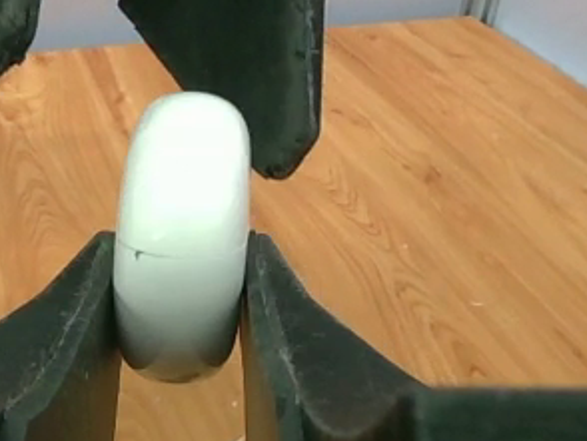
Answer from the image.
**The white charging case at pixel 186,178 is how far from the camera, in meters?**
about 0.115 meters

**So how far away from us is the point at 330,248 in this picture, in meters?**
about 0.528 meters

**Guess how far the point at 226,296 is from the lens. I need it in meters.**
about 0.116 meters

